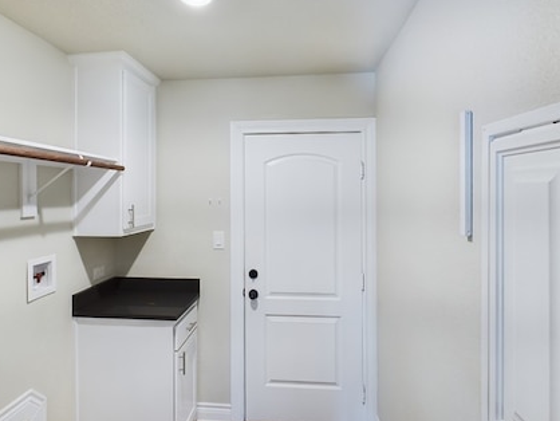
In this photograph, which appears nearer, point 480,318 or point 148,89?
point 480,318

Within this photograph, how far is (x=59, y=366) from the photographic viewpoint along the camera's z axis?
2020mm

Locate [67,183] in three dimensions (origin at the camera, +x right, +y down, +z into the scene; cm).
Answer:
(-120, -16, 209)

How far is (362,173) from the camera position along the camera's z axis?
2528 millimetres

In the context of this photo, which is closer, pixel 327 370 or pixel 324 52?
pixel 324 52

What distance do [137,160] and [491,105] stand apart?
75.7 inches

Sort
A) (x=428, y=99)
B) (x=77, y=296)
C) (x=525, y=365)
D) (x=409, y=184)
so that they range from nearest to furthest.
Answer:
(x=525, y=365), (x=428, y=99), (x=409, y=184), (x=77, y=296)

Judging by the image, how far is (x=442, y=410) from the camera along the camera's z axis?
136 centimetres

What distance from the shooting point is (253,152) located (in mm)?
2569

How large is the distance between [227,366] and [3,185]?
1765mm

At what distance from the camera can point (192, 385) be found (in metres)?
2.48

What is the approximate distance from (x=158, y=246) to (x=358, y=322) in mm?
1454

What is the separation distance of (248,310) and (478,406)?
1.69 meters

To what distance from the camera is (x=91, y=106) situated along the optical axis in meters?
2.13

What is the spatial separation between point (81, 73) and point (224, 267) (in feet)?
4.86

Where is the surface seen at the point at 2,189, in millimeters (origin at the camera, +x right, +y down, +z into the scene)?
(-1239, -93, 1627)

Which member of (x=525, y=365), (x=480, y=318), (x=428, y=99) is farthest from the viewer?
(x=428, y=99)

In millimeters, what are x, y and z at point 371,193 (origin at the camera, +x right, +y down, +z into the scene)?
(594, -110, 2514)

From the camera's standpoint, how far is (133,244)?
2625 millimetres

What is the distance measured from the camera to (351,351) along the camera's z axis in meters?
2.55

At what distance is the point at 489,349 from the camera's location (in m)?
0.98

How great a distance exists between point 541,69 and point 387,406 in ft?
6.63

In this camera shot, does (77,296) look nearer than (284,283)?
Yes
